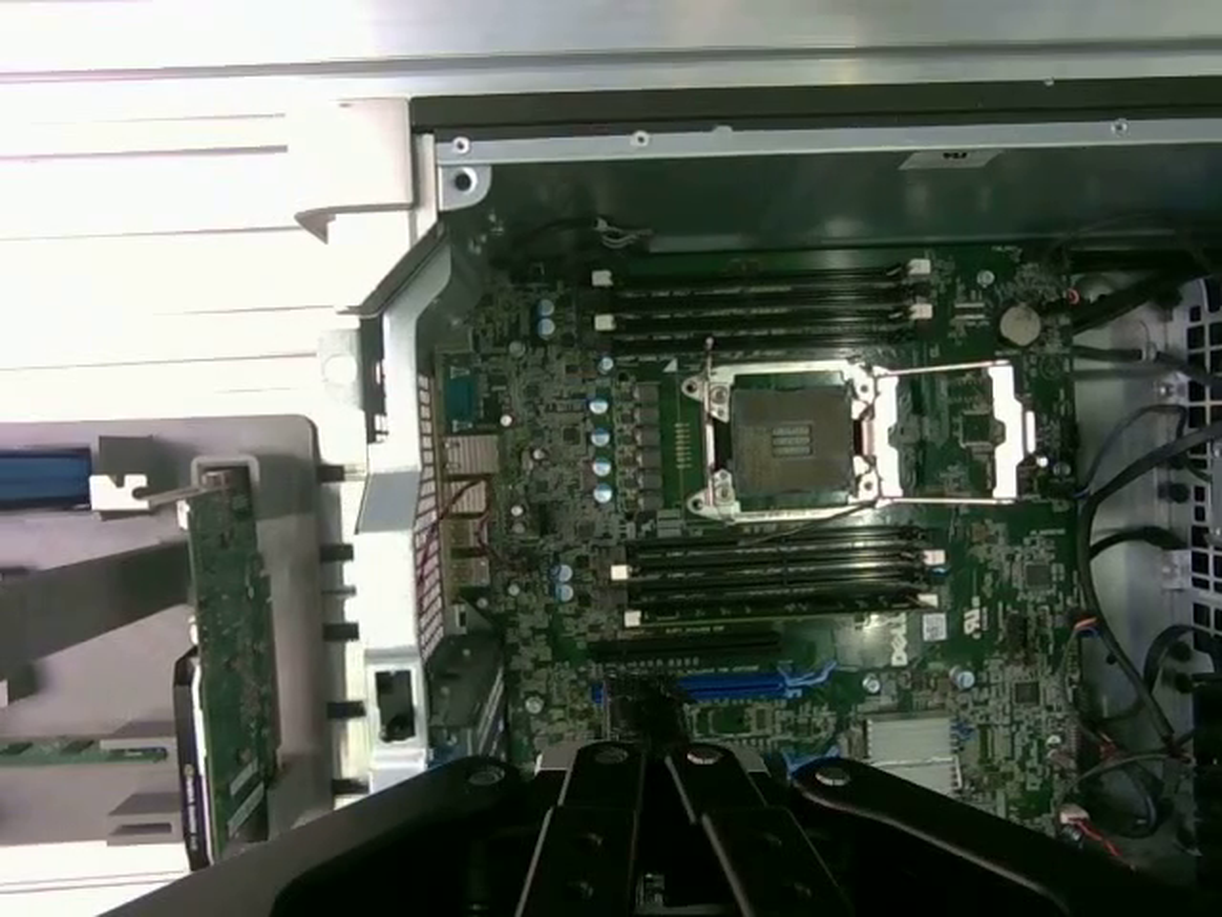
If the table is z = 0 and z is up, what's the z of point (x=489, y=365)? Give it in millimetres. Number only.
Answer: 16
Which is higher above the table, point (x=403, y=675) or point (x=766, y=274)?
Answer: point (x=403, y=675)
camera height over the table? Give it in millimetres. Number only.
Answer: 372
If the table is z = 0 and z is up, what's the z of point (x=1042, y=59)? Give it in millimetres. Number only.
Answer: 0
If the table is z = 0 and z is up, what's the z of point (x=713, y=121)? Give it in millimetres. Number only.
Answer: 163
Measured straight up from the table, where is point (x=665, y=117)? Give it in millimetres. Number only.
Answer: 164
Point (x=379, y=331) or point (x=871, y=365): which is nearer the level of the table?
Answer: point (x=871, y=365)
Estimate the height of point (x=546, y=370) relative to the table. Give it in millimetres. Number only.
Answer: 15
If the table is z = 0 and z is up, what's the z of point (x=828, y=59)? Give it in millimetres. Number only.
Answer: 0
